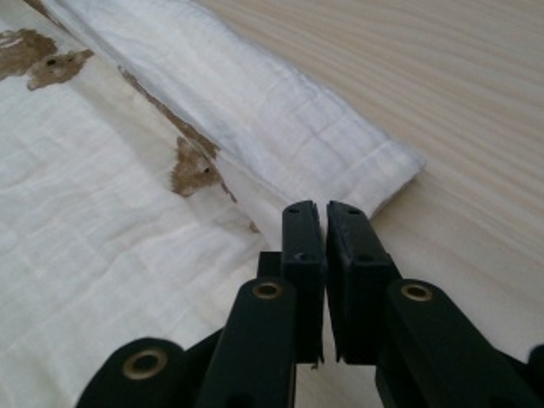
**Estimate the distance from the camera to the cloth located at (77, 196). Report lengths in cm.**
17.0 cm

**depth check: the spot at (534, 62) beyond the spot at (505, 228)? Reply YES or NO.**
YES

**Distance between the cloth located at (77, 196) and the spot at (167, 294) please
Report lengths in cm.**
6.7 cm

